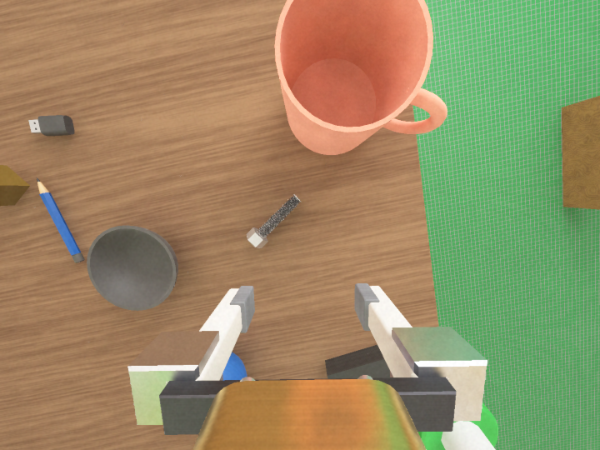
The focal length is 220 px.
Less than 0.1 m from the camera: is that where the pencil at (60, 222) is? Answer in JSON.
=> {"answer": false}
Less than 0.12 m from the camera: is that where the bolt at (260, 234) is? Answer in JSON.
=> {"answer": false}
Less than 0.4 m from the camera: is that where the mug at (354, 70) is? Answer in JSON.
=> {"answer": true}
